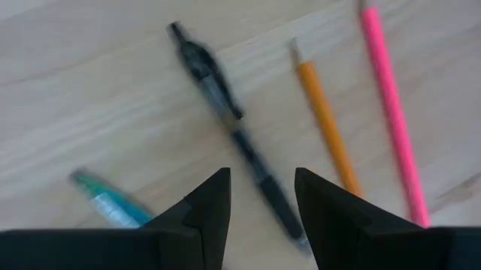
forward gap from fingertips along the approach axis to the slim black plastic pen at (234, 134)	0.7 inches
TCP lateral offset to the slim black plastic pen at (234, 134)	0.6 inches to the left
